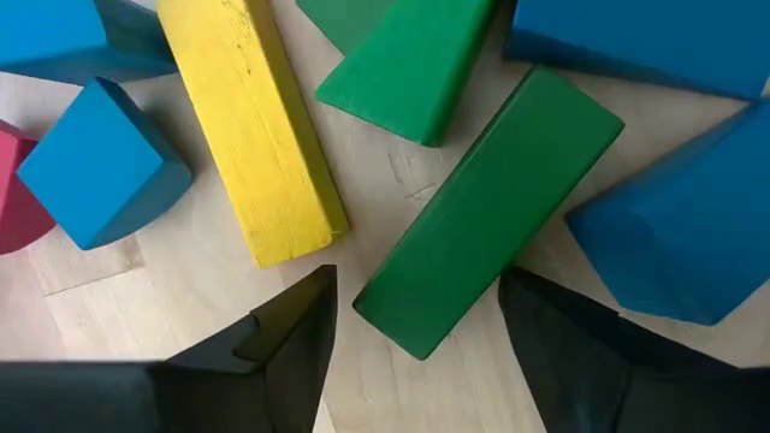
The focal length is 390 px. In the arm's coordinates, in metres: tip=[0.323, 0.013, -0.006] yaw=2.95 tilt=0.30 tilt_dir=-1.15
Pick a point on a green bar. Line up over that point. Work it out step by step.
Green bar: pixel (487, 212)
Where the gripper would land: (424, 287)
Offset right in the image: about 0.016 m
Offset up in the image: about 0.022 m
Image right, in the arm's axes = (cos(yaw), sin(yaw)) = (cos(2.95), sin(2.95)) = (-0.982, 0.190)
Image up, in the arm's axes = (-sin(yaw), cos(yaw)) = (-0.190, -0.982)
Move = offset right * image right + offset up * image up = 0.016 * (-0.982, 0.190) + 0.022 * (-0.190, -0.982) = (-0.020, -0.019) m
New position = tip + move = (0.323, 0.013) + (-0.020, -0.019) = (0.303, -0.006) m
Length of the move = sqrt((-0.020)^2 + (-0.019)^2) = 0.028 m
Lined up before moving (within 0.02 m)? 0.028 >= 0.02, so no
